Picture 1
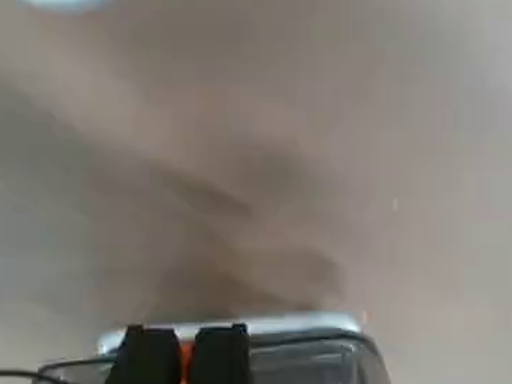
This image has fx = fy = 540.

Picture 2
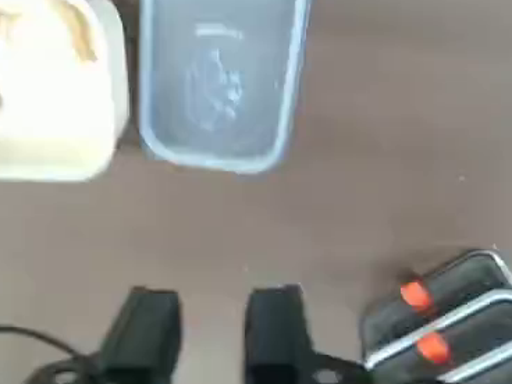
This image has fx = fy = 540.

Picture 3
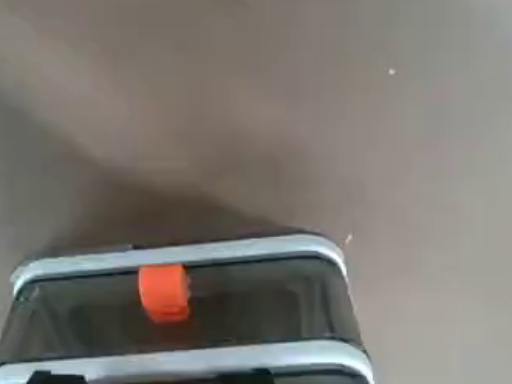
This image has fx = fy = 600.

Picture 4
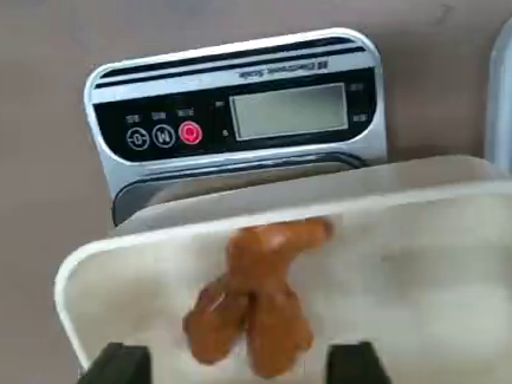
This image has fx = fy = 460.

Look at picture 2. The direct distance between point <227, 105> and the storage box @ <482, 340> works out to 10 inches.
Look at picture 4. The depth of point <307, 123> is 9 inches.
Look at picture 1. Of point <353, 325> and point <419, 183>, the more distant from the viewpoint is point <353, 325>.
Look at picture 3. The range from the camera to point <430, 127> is 8 inches.
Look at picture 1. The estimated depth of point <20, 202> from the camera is 9 inches.
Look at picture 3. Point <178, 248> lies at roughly 9 inches from the camera.
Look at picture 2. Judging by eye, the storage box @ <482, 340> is 15 inches from the camera.
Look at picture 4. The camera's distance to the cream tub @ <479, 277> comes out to 8 inches.
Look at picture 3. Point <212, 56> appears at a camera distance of 7 inches.
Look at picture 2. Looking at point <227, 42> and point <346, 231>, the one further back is point <346, 231>.
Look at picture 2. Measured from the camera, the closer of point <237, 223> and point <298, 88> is point <298, 88>.
